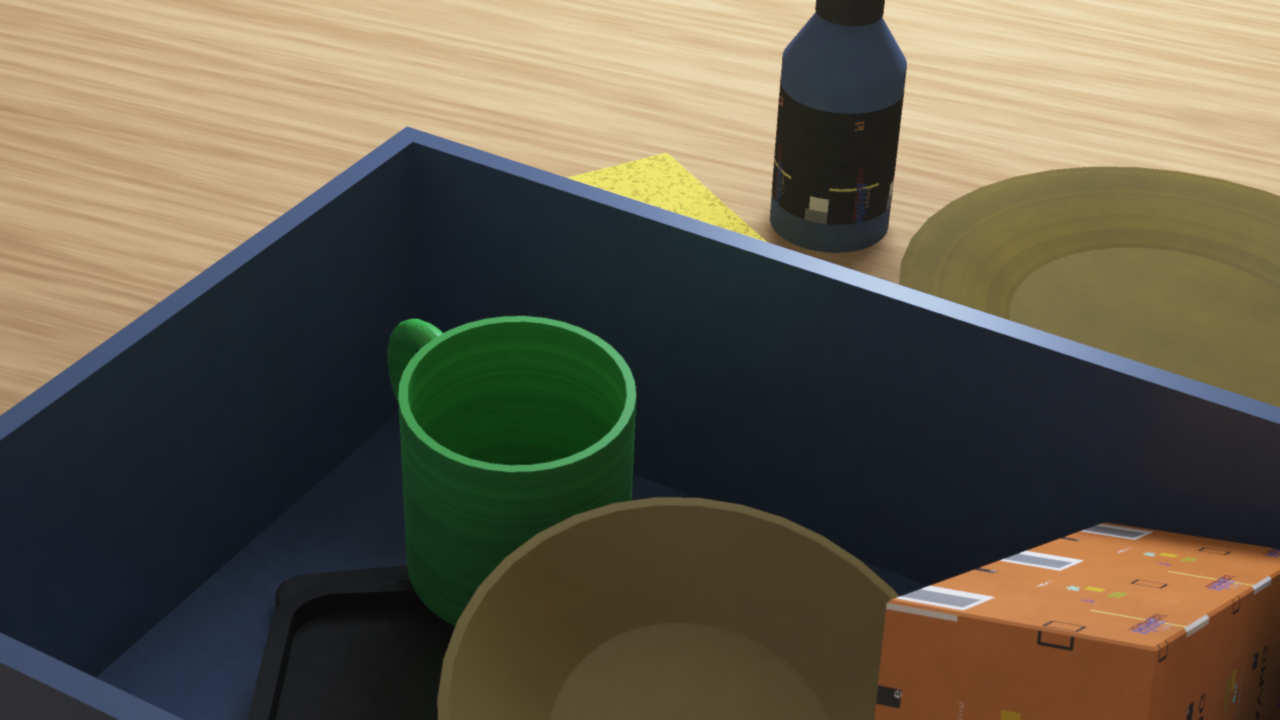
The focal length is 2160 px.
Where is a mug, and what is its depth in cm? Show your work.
Pixel: (503, 419)
Edges: (402, 475), (633, 453)
Span in pixels = √((633 - 402)² + (475 - 453)²) = 232 px
Actual span ≈ 7.6 cm
Distance = focal length × actual span / span in pixels = 2160 × 7.6 / 232 = 70.8 cm
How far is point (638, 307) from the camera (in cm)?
79.6
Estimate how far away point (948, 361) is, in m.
0.736
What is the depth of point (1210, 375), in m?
0.906
